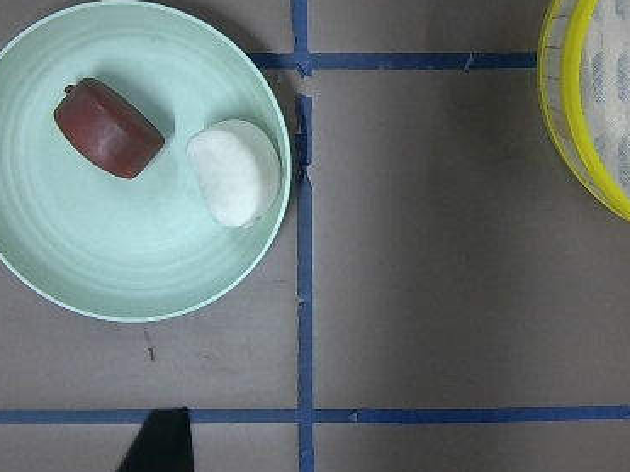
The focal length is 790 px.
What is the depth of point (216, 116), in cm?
49.6
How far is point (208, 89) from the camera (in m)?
0.493
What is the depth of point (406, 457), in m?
0.539
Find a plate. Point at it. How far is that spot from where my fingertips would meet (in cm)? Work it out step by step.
Where the fingertips would meet: at (427, 428), depth ≈ 16.0 cm
Plate: at (73, 228), depth ≈ 50.3 cm
Ahead = object depth - fingertip depth = 50.3 - 16.0 = 34.3 cm
Right of the fingertips ≈ -19.9 cm
Down from the fingertips ≈ -0.5 cm
Distance = sqrt(ahead^2 + right^2 + down^2) = sqrt(34.3^2 + (-19.9)^2 + (-0.5)^2) = 39.7 cm
